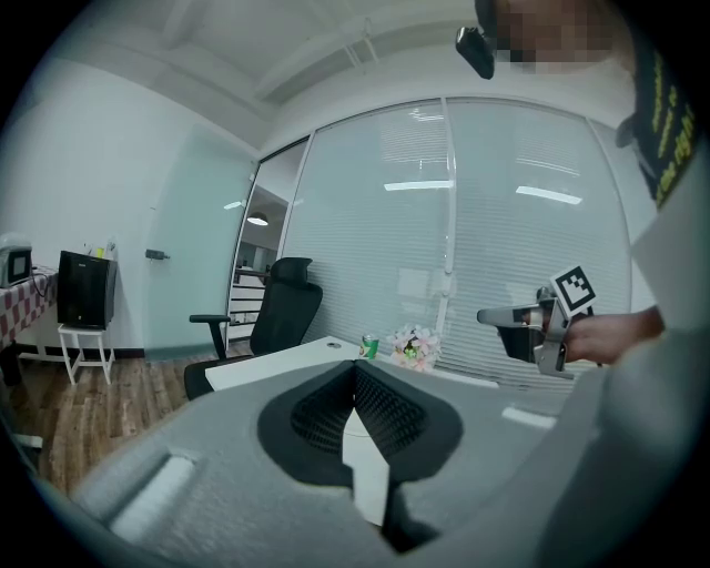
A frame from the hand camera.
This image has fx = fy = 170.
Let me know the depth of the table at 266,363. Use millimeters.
About 477 millimeters.
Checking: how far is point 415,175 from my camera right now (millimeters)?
About 794 millimeters.
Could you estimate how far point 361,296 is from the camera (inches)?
About 34.8 inches.
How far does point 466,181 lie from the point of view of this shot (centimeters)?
About 67.1 centimeters.
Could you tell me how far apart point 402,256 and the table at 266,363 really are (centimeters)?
About 72.4 centimeters.
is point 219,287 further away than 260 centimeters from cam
No.
